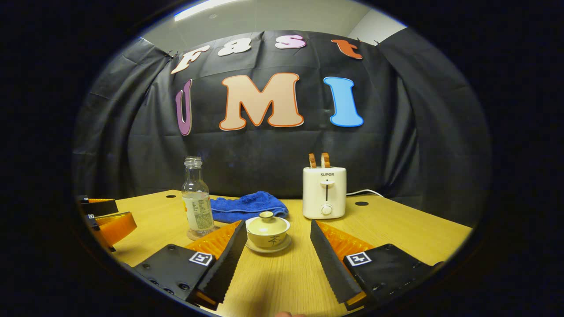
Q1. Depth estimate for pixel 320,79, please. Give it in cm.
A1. 55.5 centimeters from the camera.

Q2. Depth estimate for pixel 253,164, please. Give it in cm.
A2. 61.5 centimeters from the camera.

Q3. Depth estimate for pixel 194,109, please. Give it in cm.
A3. 59.8 centimeters from the camera.

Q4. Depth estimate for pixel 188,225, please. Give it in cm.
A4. 29.5 centimeters from the camera.

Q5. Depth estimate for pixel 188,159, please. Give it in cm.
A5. 24.4 centimeters from the camera.

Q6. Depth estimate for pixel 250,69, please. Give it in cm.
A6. 57.6 centimeters from the camera.

